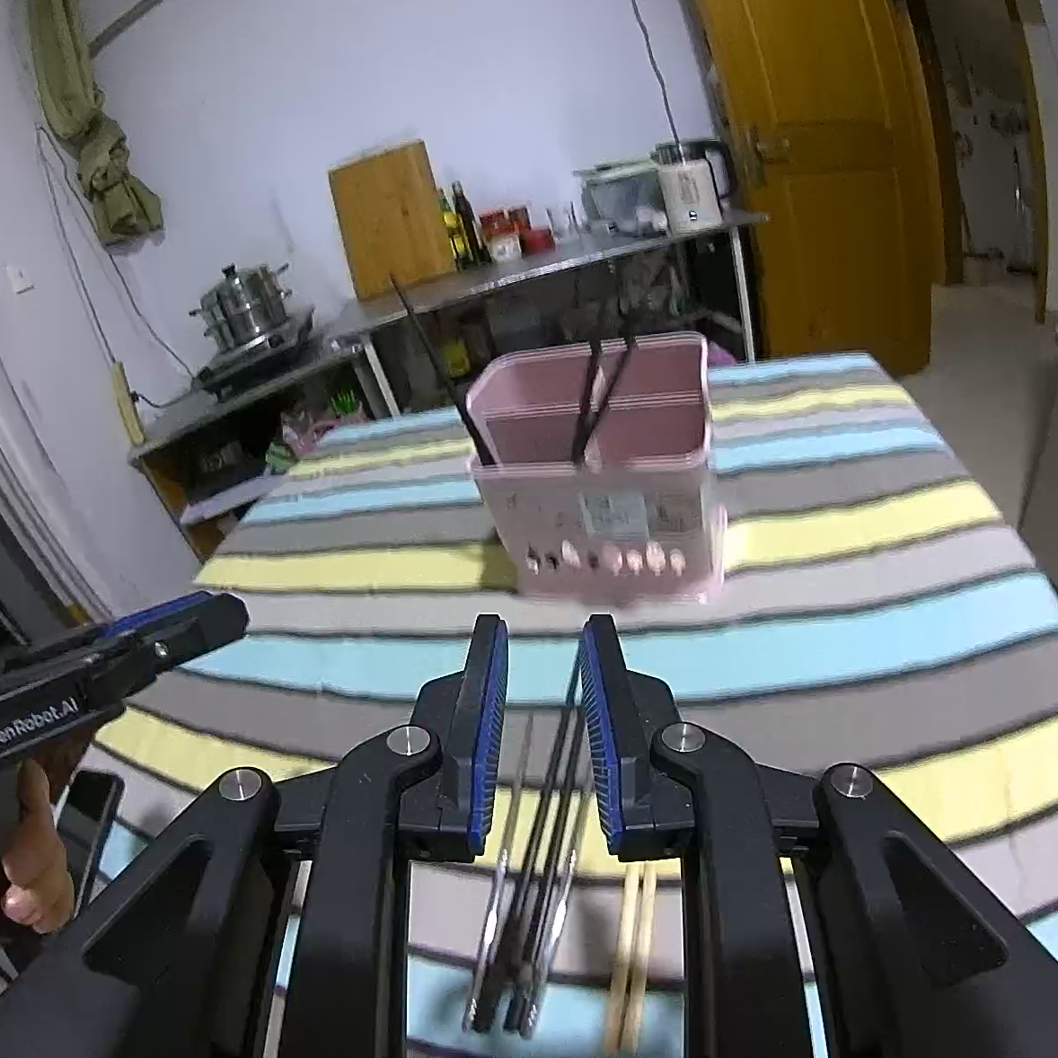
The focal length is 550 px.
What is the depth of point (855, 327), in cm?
163.0
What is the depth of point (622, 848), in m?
0.065
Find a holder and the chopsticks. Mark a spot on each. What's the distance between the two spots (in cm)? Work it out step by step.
Holder: pixel (598, 477), depth ≈ 30.5 cm
Chopsticks: pixel (544, 908), depth ≈ 20.5 cm
Gap across the image ≈ 20.4 cm
Depth gap = 30.5 − 20.5 = 10.0 cm
Distance = √(gap across the image² + depth gap²) = √(20.4² + 10.0²) = 22.7 cm
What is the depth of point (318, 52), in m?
1.184
